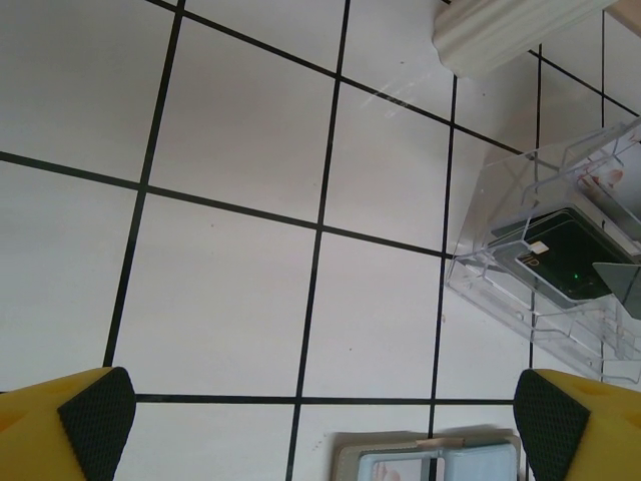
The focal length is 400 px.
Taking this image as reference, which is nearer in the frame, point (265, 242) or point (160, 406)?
point (160, 406)

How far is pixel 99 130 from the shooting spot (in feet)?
0.623

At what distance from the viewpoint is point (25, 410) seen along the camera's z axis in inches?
2.72

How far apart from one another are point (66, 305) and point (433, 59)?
0.936 ft

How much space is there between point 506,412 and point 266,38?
0.306 metres

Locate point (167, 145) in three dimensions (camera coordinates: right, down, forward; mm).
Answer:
(-78, -50, 204)

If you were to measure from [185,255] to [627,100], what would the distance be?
48.2cm

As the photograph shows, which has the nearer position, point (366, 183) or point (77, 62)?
point (77, 62)

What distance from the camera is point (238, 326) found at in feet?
0.693

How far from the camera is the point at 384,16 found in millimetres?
278

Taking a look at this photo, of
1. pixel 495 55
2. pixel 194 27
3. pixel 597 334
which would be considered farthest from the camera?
pixel 597 334

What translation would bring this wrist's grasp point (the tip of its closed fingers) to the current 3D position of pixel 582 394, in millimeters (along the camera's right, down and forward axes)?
(49, -5, -19)

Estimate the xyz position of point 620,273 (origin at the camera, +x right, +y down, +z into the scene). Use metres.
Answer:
(0.188, 0.019, 0.245)

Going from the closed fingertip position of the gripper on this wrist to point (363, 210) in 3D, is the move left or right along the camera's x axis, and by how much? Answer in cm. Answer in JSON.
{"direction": "right", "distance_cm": 2.7}

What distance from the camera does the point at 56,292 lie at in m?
0.176

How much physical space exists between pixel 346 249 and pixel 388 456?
0.417 ft

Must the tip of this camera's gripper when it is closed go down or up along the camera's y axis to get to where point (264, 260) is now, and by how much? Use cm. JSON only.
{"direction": "up", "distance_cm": 2.5}

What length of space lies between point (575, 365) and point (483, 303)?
12.3 cm

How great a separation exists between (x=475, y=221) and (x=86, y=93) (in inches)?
10.29

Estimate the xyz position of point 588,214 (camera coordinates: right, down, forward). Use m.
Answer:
(0.161, -0.017, 0.234)

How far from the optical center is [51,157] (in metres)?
0.180

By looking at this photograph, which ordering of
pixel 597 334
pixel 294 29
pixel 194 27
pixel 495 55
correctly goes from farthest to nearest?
pixel 597 334, pixel 495 55, pixel 294 29, pixel 194 27

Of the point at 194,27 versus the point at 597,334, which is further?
the point at 597,334

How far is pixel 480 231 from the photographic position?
29.2 cm

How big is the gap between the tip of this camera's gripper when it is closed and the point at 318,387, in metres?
0.144

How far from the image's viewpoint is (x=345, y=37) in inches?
10.27

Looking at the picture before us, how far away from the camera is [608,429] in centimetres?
6.5
